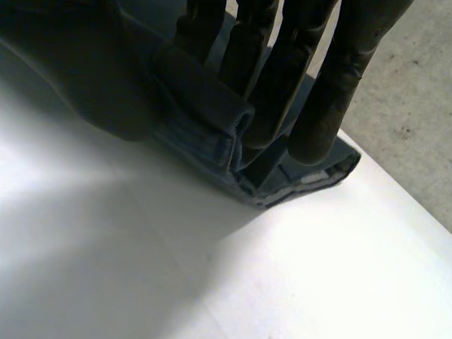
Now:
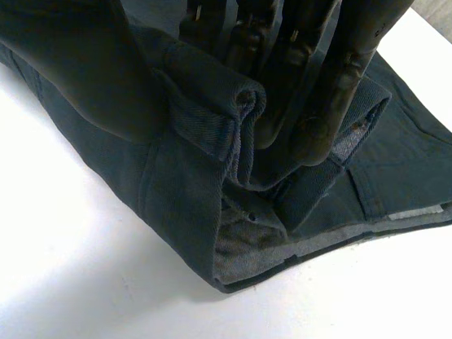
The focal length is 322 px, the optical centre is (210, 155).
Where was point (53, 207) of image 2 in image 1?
out of view
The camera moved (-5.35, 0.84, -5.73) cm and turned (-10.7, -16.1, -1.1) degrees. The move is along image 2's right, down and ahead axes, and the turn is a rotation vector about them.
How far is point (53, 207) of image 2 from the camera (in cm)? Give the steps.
Match in image 1: out of view, so can't triangulate
Estimated depth ≈ 15.4 cm
